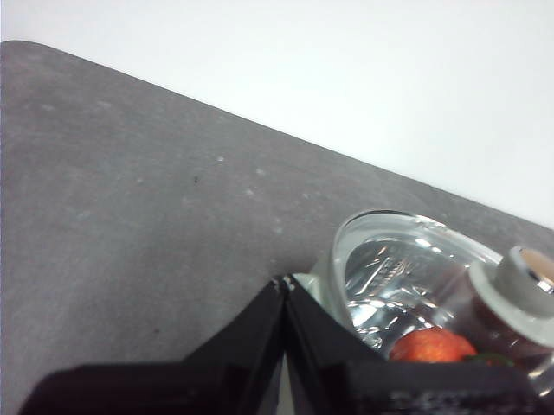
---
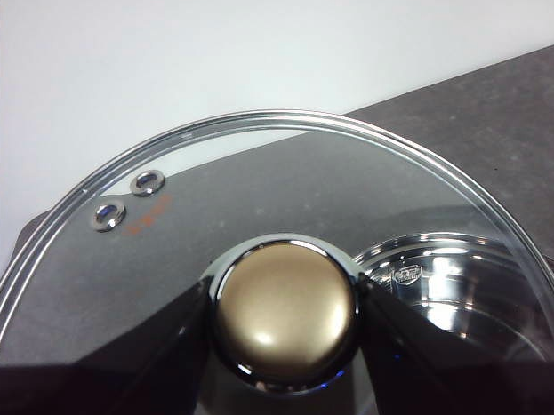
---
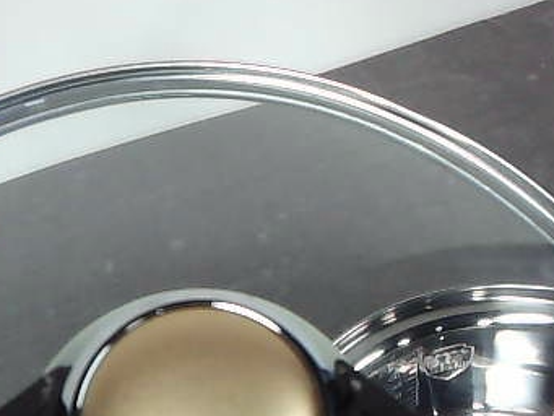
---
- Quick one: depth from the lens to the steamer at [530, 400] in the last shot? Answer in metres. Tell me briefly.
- Around 0.352 metres.
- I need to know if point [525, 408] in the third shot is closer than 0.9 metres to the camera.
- Yes
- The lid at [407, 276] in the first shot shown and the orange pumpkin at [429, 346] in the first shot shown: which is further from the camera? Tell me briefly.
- Looks like the lid.
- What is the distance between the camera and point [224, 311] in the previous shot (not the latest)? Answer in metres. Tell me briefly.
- Estimated at 0.111 metres.
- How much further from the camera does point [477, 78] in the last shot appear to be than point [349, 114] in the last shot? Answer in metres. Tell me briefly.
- 0.574 metres behind.
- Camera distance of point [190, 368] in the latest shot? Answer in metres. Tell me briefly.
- 0.110 metres.
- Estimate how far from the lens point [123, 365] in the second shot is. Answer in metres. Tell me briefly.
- Maybe 0.080 metres.
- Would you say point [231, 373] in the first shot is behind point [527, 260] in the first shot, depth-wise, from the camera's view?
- No
